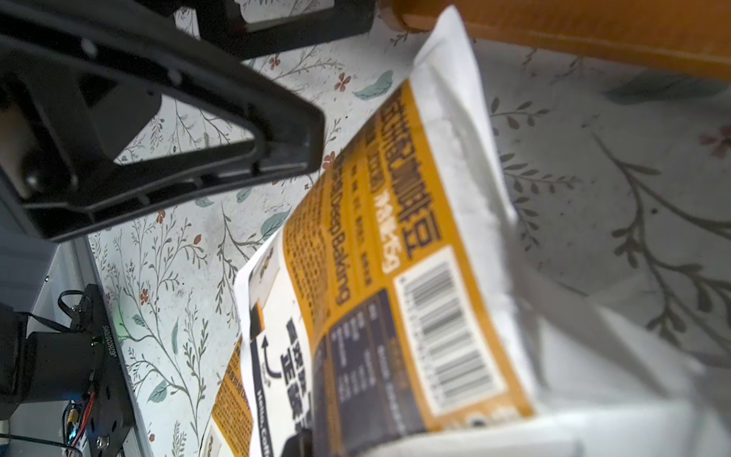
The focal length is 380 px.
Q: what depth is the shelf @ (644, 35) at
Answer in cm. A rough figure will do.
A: 13 centimeters
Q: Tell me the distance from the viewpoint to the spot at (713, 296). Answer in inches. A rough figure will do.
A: 5 inches
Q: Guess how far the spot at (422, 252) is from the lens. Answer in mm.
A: 74 millimeters
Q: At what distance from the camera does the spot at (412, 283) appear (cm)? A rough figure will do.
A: 7 centimeters
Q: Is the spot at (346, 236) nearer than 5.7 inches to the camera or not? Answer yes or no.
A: yes
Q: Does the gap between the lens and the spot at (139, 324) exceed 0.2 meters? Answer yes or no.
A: yes
